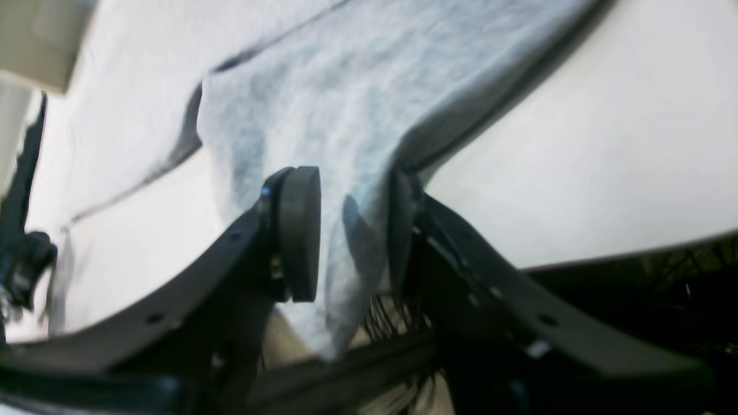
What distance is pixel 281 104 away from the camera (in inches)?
7.17

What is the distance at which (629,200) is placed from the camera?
96 millimetres

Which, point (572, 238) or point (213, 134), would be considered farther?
point (213, 134)

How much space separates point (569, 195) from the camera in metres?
0.106

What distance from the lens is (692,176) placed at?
0.291 ft

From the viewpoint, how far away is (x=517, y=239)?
11.2cm

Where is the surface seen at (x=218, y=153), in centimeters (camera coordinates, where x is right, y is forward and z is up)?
(-9.5, 19.7, 3.4)

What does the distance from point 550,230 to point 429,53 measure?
89 millimetres

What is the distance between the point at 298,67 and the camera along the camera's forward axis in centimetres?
18.1

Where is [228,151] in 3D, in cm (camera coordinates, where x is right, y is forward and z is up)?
(-8.7, 19.3, 3.4)

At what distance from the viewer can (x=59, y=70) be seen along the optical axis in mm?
669

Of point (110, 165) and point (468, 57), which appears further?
point (110, 165)

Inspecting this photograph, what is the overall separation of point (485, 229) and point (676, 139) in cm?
6.1

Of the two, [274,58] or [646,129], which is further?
[274,58]

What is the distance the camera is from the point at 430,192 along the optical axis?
131 millimetres

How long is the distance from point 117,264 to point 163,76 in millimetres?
197

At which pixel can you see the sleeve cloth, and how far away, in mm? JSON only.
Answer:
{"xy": [347, 116], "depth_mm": 157}

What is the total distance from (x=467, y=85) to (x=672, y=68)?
62 mm
